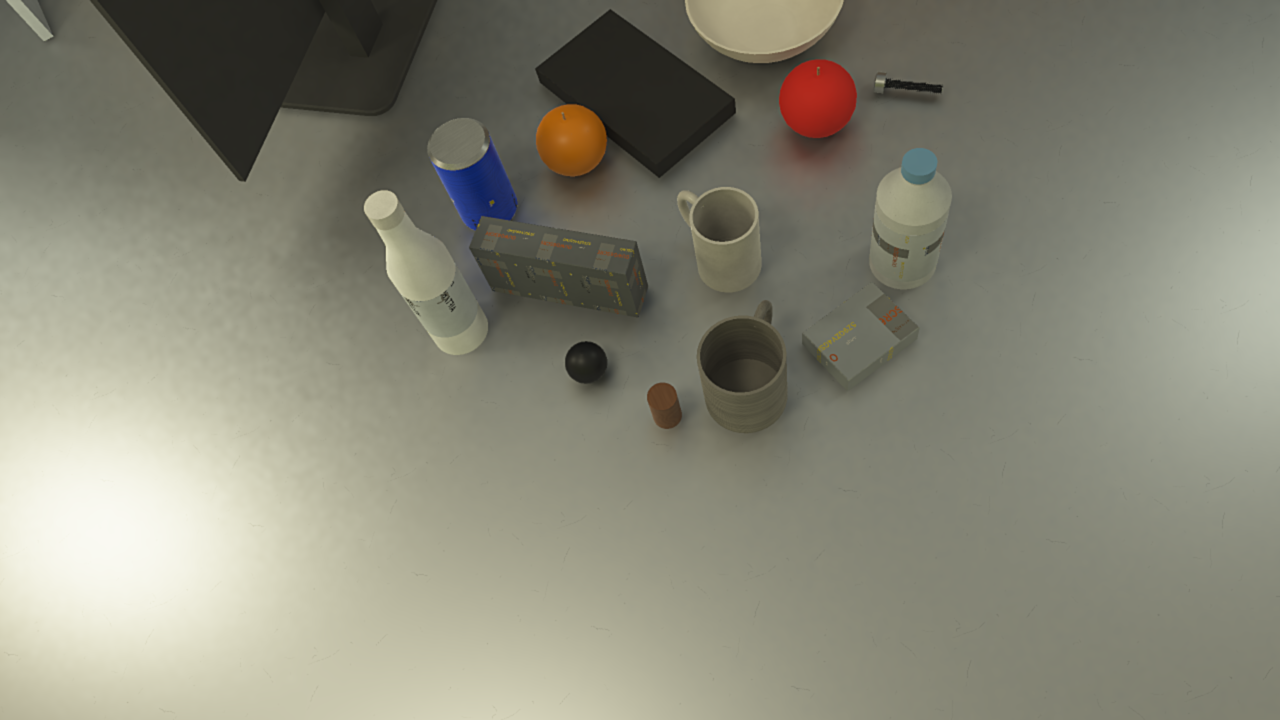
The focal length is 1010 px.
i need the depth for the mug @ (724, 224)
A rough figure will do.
About 1.05 meters from the camera.

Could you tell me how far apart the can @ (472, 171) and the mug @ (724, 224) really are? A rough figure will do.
Close to 0.26 meters.

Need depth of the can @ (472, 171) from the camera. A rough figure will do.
The can @ (472, 171) sits about 1.03 meters away.

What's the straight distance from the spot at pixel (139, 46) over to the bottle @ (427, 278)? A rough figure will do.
Roughly 0.34 meters in a straight line.

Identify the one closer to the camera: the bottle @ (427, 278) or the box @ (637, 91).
That's the bottle.

